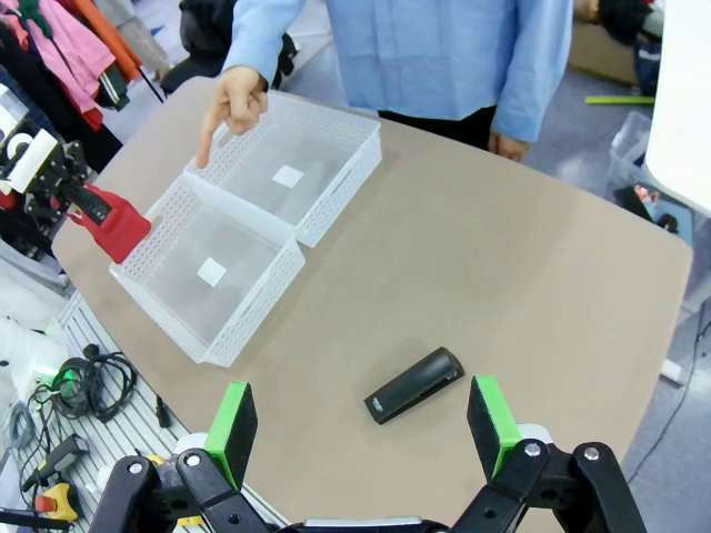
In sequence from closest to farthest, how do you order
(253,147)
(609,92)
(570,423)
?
(570,423) → (253,147) → (609,92)

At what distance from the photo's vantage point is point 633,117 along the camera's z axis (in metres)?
1.446

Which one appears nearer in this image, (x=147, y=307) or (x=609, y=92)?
(x=147, y=307)

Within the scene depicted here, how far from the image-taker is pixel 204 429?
0.517m

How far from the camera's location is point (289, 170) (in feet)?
2.238

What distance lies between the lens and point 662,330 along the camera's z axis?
41.2cm

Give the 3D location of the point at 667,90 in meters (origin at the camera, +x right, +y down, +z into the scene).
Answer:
(0.627, -0.373, 0.577)

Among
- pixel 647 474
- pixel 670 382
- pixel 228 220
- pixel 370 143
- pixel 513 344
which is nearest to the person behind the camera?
pixel 513 344

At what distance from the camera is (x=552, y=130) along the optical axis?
170.2cm

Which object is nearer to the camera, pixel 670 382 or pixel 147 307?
pixel 147 307

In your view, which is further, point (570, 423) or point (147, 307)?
point (147, 307)

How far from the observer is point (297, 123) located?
2.308ft

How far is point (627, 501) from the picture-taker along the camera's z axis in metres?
0.067

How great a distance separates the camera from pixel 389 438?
454mm

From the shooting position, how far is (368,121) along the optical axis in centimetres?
58.5

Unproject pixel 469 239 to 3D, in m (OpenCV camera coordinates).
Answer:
(0.155, -0.050, 0.540)

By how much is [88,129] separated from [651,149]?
2.126 metres

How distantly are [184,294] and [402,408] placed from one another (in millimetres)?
396

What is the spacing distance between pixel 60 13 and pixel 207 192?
1493 mm

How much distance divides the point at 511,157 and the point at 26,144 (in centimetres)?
70.9

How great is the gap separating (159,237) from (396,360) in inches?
18.23

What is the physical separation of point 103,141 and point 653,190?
2315 mm

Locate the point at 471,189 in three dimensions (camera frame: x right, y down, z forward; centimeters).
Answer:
(17.1, -12.8, 57.5)
